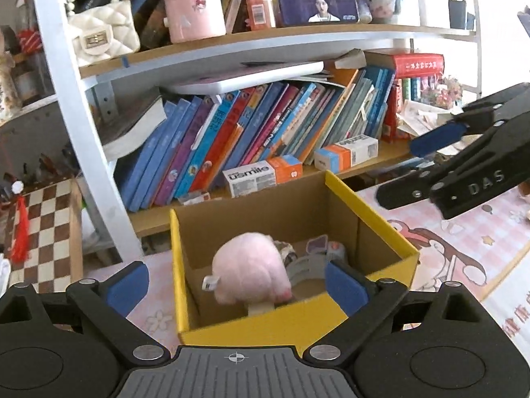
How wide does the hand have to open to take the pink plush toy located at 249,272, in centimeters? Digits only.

7.5

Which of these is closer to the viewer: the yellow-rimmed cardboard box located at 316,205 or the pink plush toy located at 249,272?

pink plush toy

